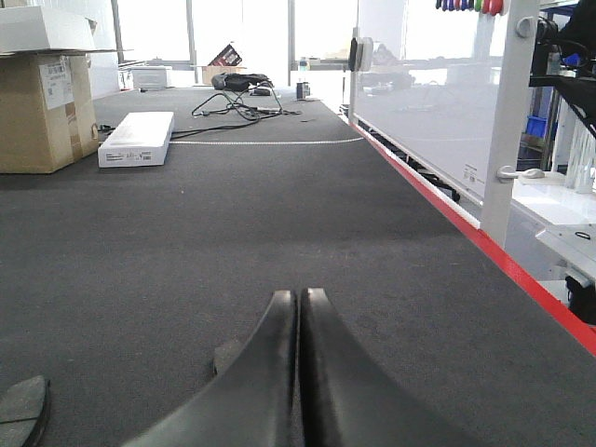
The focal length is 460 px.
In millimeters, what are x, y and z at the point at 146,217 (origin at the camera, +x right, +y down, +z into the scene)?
(-245, 15, 752)

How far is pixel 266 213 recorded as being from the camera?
770 mm

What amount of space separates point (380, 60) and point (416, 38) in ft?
1.088

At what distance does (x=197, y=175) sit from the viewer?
1004 millimetres

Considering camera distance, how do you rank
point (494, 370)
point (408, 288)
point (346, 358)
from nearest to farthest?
point (346, 358) → point (494, 370) → point (408, 288)

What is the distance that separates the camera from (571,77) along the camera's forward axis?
1287mm

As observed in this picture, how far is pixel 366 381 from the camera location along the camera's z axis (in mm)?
79

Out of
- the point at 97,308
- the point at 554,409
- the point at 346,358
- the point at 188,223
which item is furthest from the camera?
the point at 188,223

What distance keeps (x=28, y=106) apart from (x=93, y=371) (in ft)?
2.464

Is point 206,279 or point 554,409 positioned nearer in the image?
point 554,409

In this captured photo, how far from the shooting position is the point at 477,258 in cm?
60.4

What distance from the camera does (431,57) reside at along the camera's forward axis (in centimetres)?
96.2

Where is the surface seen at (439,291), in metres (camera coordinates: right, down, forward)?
(0.161, 0.094, 0.523)

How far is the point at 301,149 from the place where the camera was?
126.5 centimetres

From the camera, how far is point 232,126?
1.597 metres

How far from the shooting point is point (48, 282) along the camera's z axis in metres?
0.540

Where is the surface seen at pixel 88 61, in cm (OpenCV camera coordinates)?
(-54.0, -37.9, 119.7)

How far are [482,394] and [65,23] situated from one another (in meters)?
0.988

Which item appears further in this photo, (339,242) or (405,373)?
(339,242)

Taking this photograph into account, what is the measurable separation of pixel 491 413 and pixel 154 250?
45.4cm

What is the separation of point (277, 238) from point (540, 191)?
1795mm

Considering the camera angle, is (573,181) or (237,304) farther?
(573,181)

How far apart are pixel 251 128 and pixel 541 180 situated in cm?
149.5
